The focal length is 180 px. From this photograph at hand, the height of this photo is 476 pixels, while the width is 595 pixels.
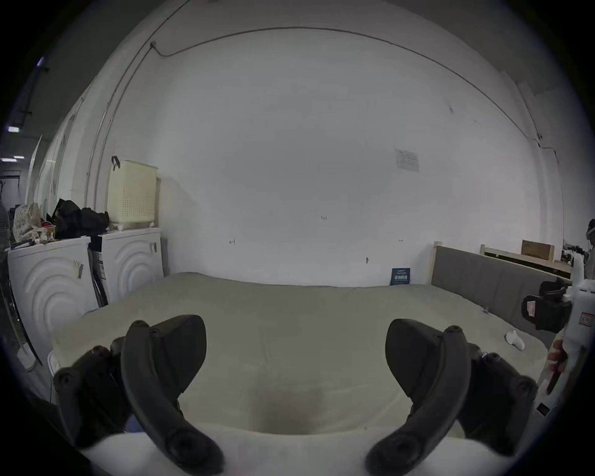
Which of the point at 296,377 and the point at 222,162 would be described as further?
the point at 222,162

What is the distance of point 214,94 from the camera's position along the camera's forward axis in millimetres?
1107

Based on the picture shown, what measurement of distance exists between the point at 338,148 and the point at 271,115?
1.911 ft

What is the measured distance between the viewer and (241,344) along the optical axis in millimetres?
516

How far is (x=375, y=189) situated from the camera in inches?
46.29

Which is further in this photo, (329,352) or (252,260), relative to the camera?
(252,260)

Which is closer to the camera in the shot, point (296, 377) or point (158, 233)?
point (296, 377)

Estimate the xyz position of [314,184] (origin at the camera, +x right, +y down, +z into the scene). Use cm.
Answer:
(11.8, -37.6, 118.2)

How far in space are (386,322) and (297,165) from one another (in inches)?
43.21

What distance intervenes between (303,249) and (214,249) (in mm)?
665

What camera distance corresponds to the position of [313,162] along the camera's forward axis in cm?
116.7

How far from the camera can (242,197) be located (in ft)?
3.930

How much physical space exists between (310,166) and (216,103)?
40.66 inches

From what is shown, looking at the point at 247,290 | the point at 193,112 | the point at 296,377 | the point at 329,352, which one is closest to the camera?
the point at 296,377

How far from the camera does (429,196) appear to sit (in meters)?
1.166

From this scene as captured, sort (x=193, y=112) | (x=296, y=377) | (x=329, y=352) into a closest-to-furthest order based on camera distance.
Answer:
(x=296, y=377) < (x=329, y=352) < (x=193, y=112)

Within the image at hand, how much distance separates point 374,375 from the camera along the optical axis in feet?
1.257

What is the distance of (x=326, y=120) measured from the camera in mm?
1132

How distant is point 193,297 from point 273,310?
0.444 metres

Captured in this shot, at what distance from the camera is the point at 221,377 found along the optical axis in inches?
14.02

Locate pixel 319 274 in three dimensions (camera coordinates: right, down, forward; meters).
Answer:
(0.152, 0.258, 1.235)

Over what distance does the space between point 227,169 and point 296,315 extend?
3.596ft

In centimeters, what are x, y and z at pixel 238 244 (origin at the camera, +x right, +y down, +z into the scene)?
(-42.7, 3.9, 122.9)
